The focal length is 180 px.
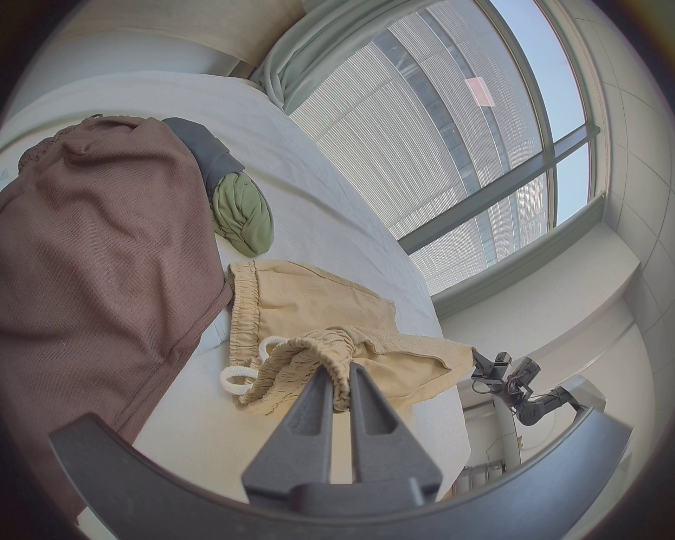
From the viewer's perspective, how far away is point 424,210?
1.338 meters

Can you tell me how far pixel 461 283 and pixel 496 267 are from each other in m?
0.395

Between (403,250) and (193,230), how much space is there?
1.386 m

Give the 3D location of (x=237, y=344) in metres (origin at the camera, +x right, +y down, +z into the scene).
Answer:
(-0.100, 0.074, 0.161)

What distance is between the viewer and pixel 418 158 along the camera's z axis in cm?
104.7

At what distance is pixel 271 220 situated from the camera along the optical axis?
0.266 m

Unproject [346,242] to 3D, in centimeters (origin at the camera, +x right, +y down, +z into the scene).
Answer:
(2.8, -8.1, 52.8)

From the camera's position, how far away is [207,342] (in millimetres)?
143

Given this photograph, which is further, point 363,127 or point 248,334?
point 363,127

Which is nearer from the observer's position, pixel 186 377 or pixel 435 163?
pixel 186 377

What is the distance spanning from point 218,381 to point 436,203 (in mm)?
1590

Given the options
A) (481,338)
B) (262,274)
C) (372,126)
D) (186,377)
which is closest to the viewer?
(186,377)

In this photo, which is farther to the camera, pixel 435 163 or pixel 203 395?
pixel 435 163

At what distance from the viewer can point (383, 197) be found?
1.287 metres

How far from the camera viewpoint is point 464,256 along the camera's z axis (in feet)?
4.985

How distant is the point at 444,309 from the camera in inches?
70.51

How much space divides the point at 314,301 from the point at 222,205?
0.629 ft

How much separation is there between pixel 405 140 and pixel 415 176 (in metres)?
0.269

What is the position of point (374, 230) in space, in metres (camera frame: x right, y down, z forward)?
(0.193, -0.201, 0.898)

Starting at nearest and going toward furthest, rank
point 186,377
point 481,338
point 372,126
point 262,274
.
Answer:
point 186,377, point 262,274, point 372,126, point 481,338

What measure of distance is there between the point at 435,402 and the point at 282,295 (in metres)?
0.664

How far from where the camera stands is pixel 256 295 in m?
0.194

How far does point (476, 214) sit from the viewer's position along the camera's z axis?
1.157 metres
